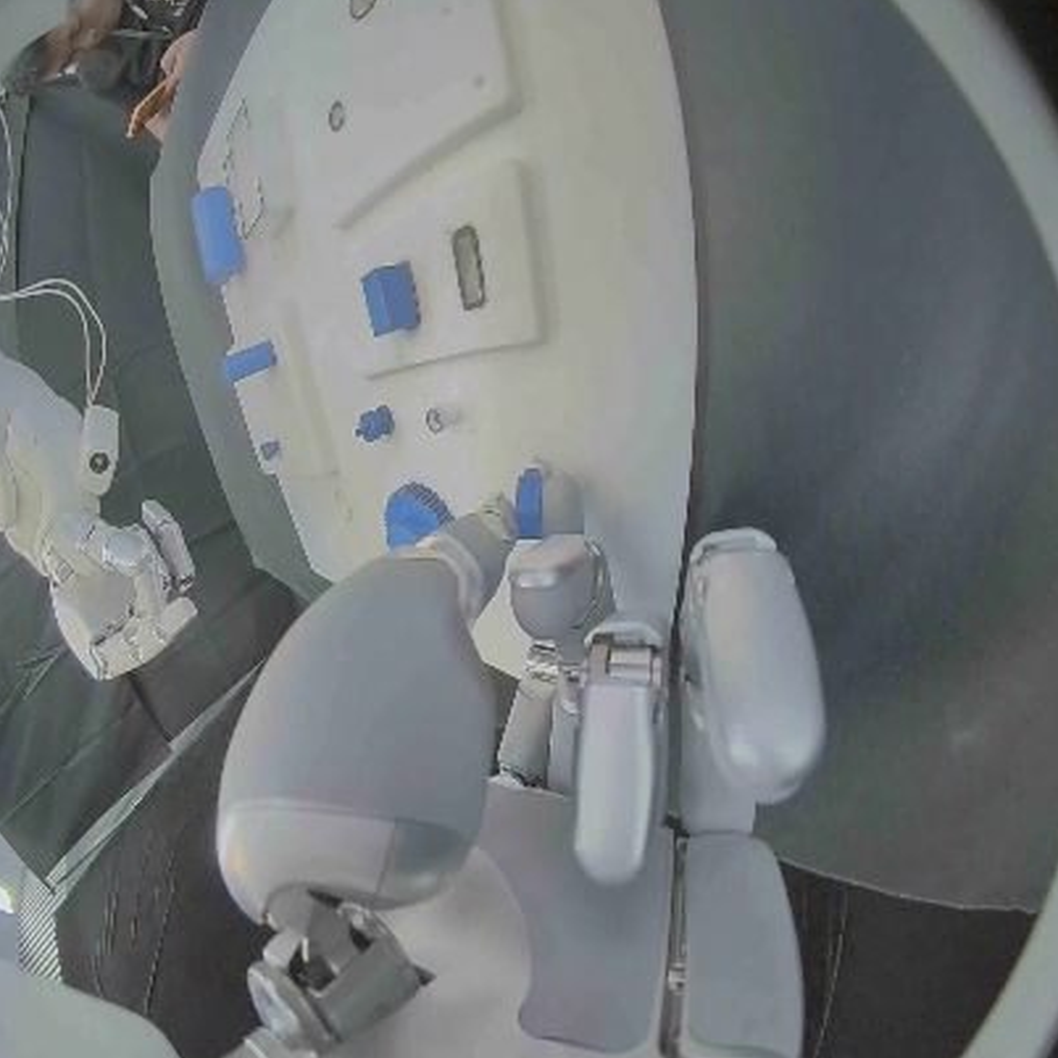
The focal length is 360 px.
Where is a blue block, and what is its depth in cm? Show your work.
Pixel: (388, 293)
Edge pixels: (384, 266), (397, 331)
Apparent size = √((397 − 384)² + (331 − 266)²) = 66 px
Real size ≈ 2.3 cm
Depth = focal length × real size ÷ apparent size = 360 × 2.3 ÷ 66 = 12.5 cm
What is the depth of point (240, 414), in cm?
35.7
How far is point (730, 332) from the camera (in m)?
0.085
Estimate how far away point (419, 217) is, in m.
0.112
